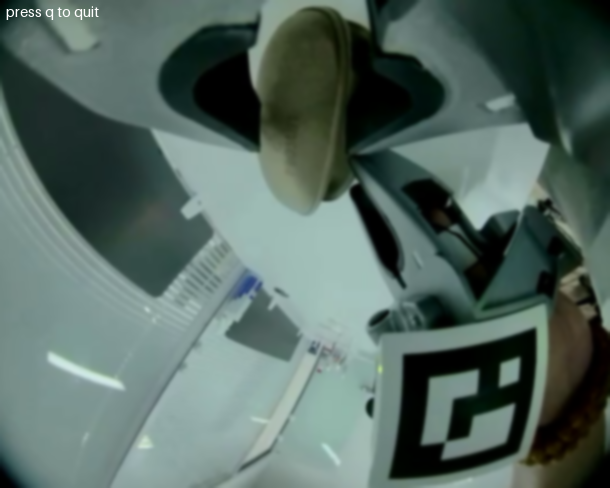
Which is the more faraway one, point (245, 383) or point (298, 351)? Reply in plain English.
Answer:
From the camera's viewpoint, the farther of point (245, 383) and point (298, 351) is point (298, 351).
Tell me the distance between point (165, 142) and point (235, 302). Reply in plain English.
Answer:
Point (165, 142) and point (235, 302) sit about 51.6 cm from each other.
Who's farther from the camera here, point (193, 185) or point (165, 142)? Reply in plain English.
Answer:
As for point (193, 185) and point (165, 142), the farther away is point (193, 185).
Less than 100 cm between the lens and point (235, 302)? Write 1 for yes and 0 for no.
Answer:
1
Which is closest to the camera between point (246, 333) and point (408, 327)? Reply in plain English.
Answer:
Checking point (246, 333) against point (408, 327), the one with less depth is point (408, 327).
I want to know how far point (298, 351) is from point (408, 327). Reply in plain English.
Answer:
The straight-line distance between point (298, 351) and point (408, 327) is 153.3 cm.
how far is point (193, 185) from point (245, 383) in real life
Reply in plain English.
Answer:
The distance of point (245, 383) from point (193, 185) is about 98.8 cm.
